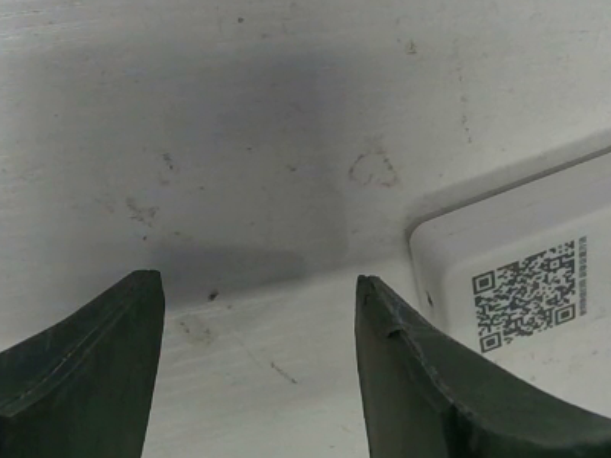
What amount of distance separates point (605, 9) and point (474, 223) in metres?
0.055

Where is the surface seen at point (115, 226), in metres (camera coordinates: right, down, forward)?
(-0.042, -0.001, 0.144)

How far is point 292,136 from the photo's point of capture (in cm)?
14.3

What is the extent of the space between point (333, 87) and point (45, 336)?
7.6 cm

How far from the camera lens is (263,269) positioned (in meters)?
0.160

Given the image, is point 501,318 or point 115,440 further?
point 501,318

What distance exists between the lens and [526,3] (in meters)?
0.140

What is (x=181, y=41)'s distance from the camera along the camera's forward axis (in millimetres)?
126

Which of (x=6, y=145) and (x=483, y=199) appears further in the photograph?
(x=483, y=199)

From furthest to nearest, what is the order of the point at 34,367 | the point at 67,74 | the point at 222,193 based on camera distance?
the point at 222,193, the point at 67,74, the point at 34,367

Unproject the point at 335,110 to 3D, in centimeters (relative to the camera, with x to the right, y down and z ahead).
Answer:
(0.6, -2.6, 14.2)

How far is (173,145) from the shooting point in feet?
0.449

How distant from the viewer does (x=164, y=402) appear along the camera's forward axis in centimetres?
17.6

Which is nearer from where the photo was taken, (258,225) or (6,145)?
(6,145)

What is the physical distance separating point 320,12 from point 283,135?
0.027m

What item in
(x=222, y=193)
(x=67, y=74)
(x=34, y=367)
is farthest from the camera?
(x=222, y=193)

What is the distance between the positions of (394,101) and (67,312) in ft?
0.292

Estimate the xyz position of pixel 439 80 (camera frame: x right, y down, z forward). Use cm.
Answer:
(2.9, -3.3, 14.4)

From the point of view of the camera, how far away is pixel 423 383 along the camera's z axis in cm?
8.5

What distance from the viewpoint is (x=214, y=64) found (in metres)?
0.130

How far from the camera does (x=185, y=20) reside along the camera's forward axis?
0.406 feet

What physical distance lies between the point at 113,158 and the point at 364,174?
0.184ft

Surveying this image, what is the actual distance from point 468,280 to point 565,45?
0.057 meters
